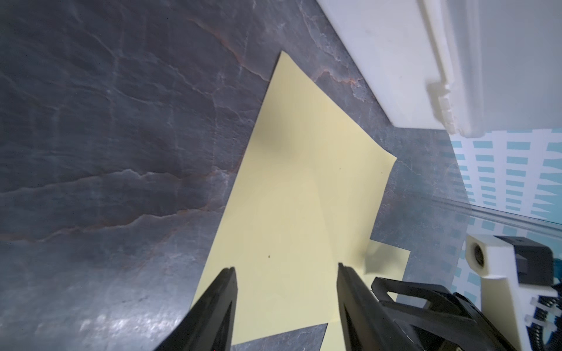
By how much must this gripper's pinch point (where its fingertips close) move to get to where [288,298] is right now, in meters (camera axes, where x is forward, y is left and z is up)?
(0.070, -0.004, -0.051)

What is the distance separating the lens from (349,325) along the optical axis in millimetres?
80

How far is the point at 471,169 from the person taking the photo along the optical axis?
520mm

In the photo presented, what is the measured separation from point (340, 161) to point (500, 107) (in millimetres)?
119

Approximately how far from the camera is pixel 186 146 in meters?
0.10

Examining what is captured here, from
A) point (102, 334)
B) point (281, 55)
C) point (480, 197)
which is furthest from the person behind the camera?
point (480, 197)

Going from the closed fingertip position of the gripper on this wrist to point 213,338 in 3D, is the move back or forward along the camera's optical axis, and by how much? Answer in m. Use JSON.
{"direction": "back", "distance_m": 0.024}

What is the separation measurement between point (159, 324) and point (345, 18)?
0.689 feet

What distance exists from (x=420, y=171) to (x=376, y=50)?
0.792 feet

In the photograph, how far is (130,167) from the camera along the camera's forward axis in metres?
0.09

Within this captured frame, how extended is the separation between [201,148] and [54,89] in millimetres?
56

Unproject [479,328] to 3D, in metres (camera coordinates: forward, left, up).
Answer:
(0.169, -0.169, -0.129)

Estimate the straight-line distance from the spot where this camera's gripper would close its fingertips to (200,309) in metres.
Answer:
0.04

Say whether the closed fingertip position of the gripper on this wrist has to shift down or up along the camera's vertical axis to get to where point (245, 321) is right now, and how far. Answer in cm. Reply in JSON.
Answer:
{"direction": "down", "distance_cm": 5.2}

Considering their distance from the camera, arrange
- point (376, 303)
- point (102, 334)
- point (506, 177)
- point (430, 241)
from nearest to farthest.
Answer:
1. point (376, 303)
2. point (102, 334)
3. point (430, 241)
4. point (506, 177)

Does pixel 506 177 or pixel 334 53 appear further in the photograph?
pixel 506 177

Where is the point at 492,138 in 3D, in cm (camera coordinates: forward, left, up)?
(39.9, -42.5, 6.0)

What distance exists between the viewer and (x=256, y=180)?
0.430 feet

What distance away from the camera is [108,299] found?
0.09 m

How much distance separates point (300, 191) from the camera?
157 mm

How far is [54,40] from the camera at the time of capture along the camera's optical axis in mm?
72

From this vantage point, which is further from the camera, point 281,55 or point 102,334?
point 281,55

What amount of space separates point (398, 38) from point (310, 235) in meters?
0.15

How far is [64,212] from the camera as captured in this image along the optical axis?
0.260 ft

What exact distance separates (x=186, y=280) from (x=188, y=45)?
119mm

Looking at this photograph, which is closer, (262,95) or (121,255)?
(121,255)

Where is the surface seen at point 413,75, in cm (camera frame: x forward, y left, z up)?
(15.1, -10.0, 6.8)
